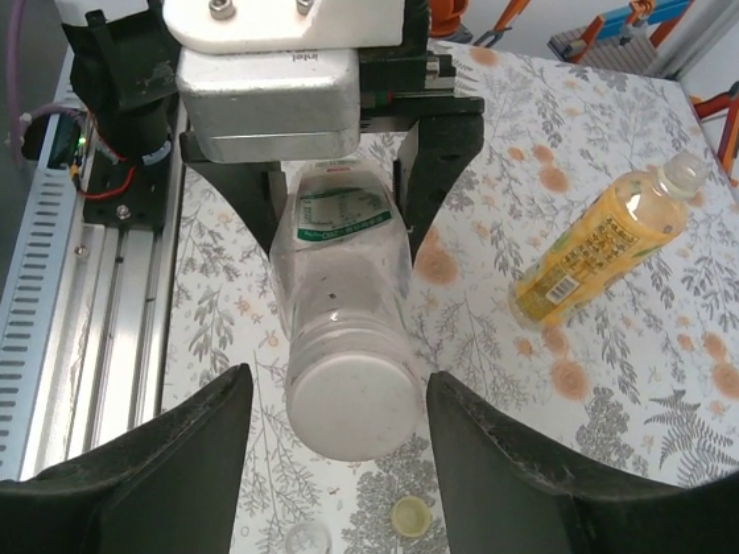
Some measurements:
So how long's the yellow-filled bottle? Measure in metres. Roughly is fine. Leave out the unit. 0.20
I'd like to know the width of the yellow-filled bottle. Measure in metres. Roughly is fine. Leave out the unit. 0.06
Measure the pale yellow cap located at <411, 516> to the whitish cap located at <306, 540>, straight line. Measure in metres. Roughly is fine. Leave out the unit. 0.09
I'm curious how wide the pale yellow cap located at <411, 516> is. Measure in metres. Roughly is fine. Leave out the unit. 0.03
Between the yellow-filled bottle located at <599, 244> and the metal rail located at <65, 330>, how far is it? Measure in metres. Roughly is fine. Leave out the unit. 0.44
